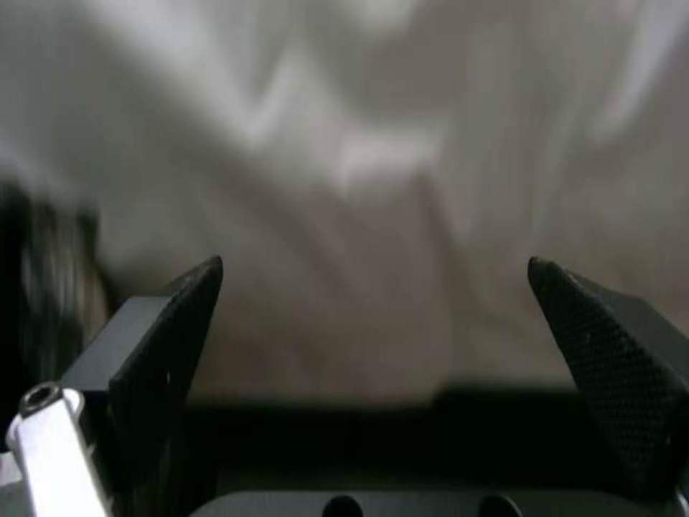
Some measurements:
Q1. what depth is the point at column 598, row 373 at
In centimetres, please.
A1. It's 8.9 centimetres away.

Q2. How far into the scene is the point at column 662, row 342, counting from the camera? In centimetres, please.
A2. It's about 7.6 centimetres away.

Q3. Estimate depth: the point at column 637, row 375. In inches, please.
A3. 3.0 inches, roughly.

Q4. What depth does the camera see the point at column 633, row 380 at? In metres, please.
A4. Its depth is about 0.077 metres.

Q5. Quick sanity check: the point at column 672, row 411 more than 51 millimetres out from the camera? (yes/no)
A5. Yes.

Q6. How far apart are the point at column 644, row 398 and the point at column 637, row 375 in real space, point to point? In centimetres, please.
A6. Roughly 0.4 centimetres.

